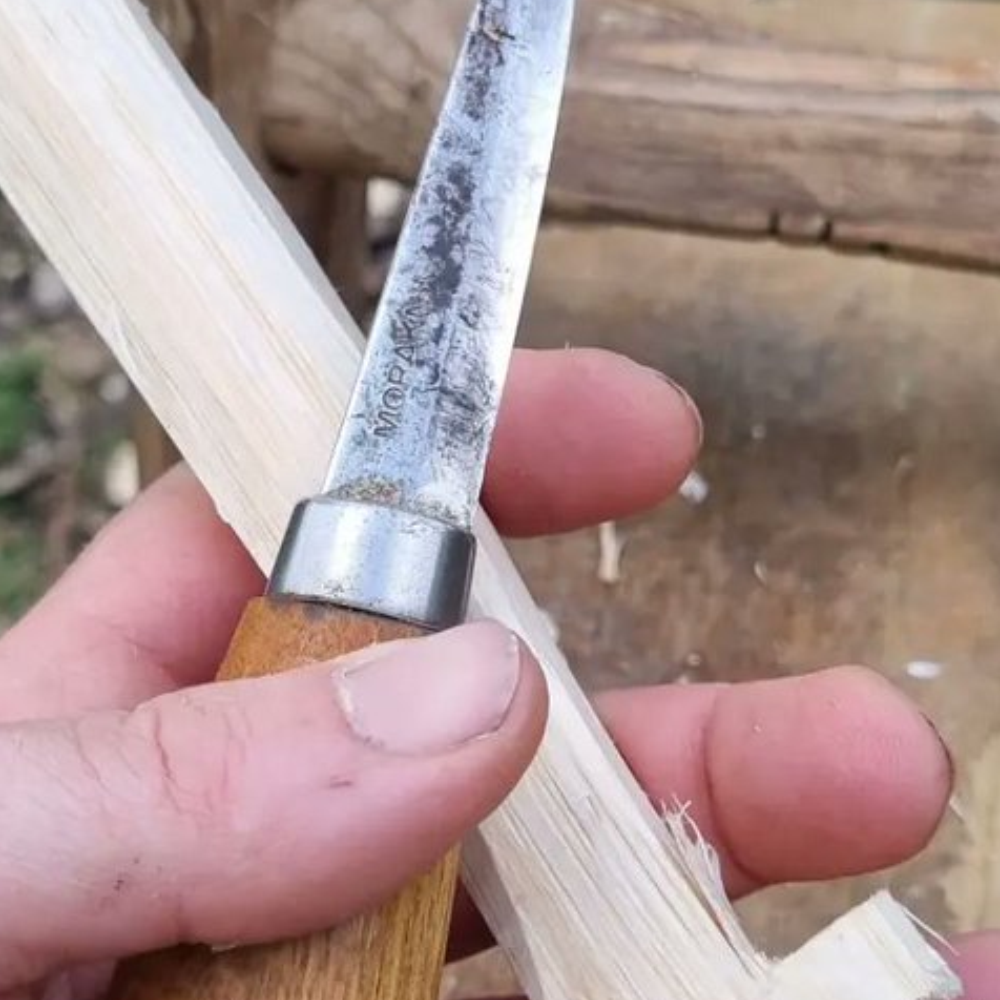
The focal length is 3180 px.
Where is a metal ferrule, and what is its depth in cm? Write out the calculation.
Location: (377, 561)
Opposite edges: (280, 545), (471, 580)
Size in the image = sqrt((471 - 280)**2 + (580 - 545)**2) = 194 px
Real size ~ 1.7 cm
Depth = focal length * real size / size in the image = 3180 * 1.7 / 194 = 27.9 cm
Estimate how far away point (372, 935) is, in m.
0.273
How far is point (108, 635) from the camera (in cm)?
34.1
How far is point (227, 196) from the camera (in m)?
0.302
